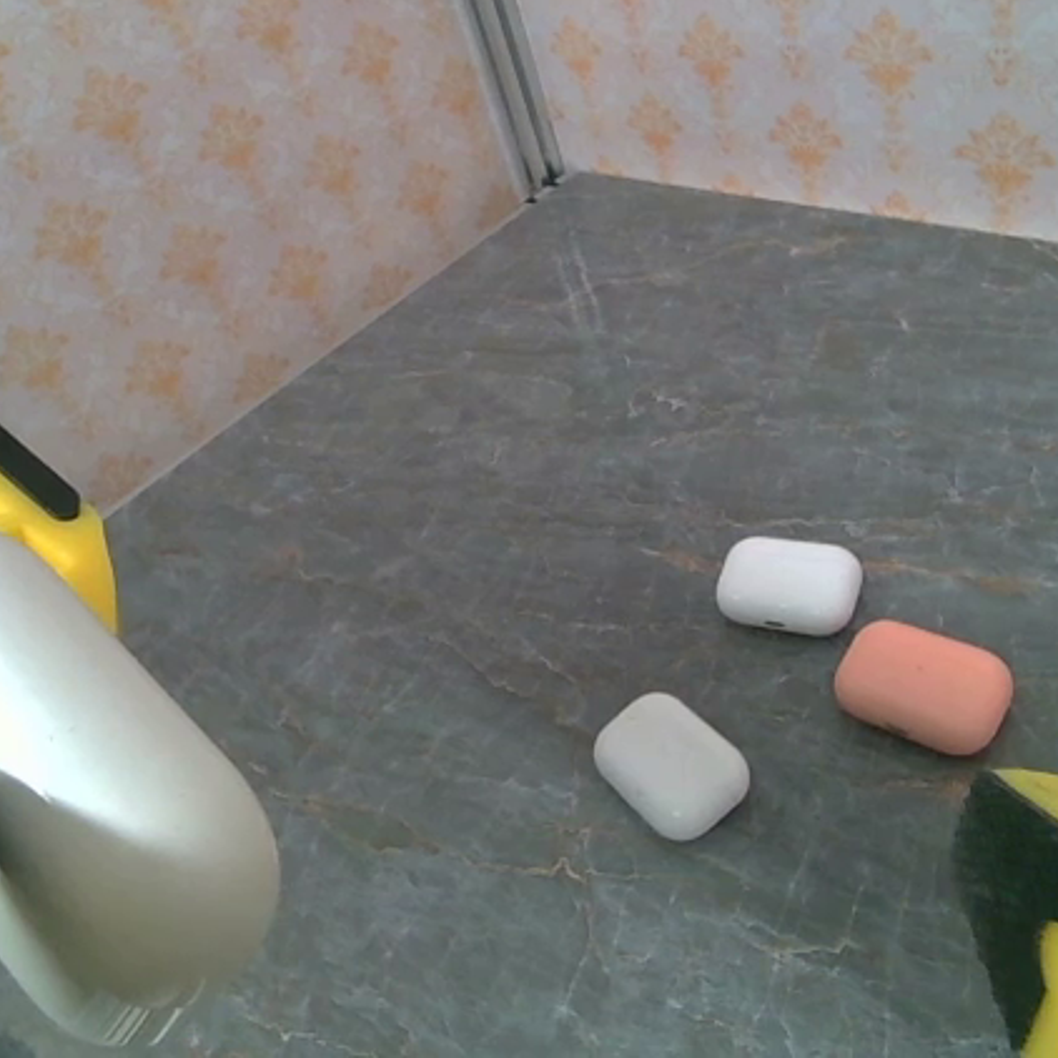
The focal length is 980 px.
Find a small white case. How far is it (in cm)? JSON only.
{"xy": [790, 585], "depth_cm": 42.3}
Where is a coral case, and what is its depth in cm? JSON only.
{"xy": [923, 685], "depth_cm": 36.7}
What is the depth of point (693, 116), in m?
0.767
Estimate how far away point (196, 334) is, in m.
0.790
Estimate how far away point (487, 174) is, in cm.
91.8
